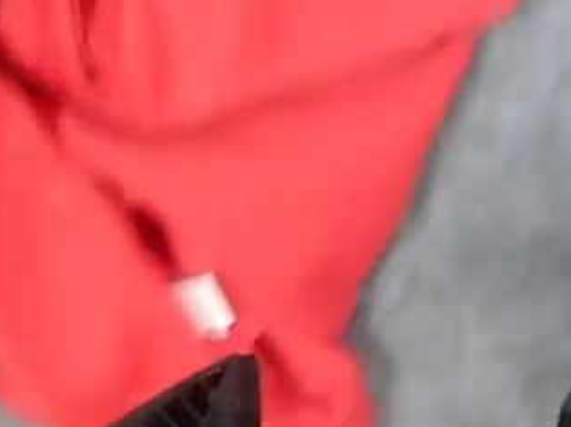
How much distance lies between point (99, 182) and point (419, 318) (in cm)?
10.7

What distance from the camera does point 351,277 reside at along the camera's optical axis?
0.254 meters

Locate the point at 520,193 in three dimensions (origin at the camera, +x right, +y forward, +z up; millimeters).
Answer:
(73, 254, 6)

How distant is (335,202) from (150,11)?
0.251ft

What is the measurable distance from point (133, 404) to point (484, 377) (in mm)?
112

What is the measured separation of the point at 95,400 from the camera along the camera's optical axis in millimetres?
251

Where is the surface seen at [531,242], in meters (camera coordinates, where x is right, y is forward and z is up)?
(0.078, 0.257, -0.009)

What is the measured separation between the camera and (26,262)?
0.246 m

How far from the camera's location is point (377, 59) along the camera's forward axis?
0.242 metres

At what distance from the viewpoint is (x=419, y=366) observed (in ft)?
0.856

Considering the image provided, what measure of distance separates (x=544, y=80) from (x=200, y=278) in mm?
120

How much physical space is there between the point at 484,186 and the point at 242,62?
0.083 meters

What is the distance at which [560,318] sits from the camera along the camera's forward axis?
0.261 m

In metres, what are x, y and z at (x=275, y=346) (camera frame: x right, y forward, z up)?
(-0.003, 0.254, -0.041)

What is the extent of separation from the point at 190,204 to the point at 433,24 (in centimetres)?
8.9

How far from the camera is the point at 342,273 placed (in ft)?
0.830

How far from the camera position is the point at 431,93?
243 millimetres

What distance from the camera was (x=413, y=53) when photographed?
24.2cm
